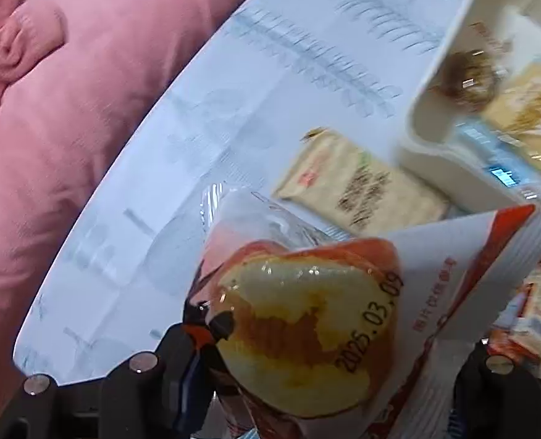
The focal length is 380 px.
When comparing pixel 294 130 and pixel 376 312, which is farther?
pixel 294 130

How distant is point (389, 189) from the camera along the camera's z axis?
267mm

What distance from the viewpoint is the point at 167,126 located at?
11.38 inches

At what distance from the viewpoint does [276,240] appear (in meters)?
0.107

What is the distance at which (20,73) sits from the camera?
434 millimetres

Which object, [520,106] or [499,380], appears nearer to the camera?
[499,380]

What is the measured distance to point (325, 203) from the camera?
268 millimetres

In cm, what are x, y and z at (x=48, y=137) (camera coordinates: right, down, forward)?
(-29.5, -10.0, 43.1)

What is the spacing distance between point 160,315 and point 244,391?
208mm

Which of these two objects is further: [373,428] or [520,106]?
[520,106]

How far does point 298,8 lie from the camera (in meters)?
0.296

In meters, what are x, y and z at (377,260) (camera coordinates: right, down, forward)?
(0.022, 0.009, 0.076)

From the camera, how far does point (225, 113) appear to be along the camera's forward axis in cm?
28.9

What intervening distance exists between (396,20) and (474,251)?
29.9 cm

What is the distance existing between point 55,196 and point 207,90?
0.946ft

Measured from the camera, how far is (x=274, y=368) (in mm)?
82

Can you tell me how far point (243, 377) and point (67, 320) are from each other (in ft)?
0.838

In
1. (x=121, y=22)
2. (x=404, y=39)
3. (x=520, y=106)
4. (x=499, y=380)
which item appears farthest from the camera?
(x=121, y=22)

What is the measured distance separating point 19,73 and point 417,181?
0.536m

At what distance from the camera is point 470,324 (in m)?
0.072

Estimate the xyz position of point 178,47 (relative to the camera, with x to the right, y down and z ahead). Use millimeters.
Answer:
(-127, -225, 461)

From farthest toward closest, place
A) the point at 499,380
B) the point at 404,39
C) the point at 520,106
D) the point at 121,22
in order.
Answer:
1. the point at 121,22
2. the point at 404,39
3. the point at 520,106
4. the point at 499,380

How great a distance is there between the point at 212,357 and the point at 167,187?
0.685 feet
